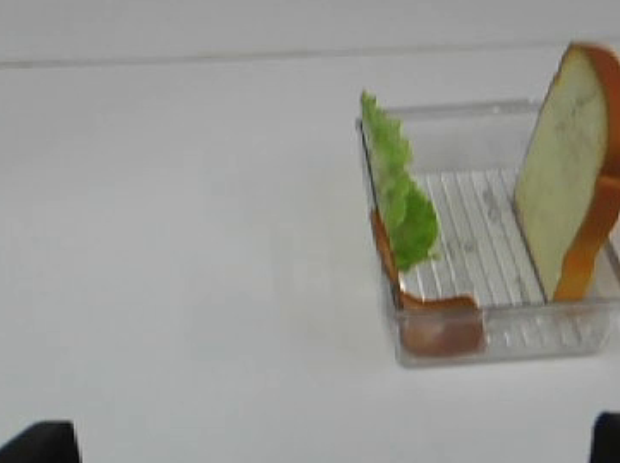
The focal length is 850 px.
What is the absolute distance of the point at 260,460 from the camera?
44.2cm

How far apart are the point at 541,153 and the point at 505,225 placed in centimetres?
6.2

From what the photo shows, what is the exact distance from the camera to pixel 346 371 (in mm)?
485

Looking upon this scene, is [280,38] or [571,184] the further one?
[280,38]

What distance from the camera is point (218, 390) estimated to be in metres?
0.476

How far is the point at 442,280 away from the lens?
537mm

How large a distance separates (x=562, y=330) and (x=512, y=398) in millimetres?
48

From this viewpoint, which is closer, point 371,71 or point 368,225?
point 368,225

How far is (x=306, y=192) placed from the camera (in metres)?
0.601

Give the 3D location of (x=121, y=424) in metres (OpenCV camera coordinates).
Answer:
(-0.102, 0.105, 0.460)

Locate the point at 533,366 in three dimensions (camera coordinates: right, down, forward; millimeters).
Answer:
(129, 78, 486)

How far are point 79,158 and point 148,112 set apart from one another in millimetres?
72

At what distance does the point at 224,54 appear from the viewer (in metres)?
0.737

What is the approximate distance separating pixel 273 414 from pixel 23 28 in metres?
0.479

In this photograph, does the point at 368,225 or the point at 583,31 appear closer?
the point at 368,225

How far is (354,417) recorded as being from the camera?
461 mm

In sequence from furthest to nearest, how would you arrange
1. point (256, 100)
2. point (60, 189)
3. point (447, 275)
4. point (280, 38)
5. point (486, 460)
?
point (280, 38)
point (256, 100)
point (60, 189)
point (447, 275)
point (486, 460)

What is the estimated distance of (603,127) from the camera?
446 mm

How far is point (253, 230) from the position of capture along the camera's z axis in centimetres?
57.2

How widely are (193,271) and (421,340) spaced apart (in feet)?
0.521

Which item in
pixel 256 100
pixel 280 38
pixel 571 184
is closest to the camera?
pixel 571 184

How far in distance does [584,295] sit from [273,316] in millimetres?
184

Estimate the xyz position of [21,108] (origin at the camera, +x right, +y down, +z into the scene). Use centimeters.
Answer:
(-22.7, -9.7, 68.2)
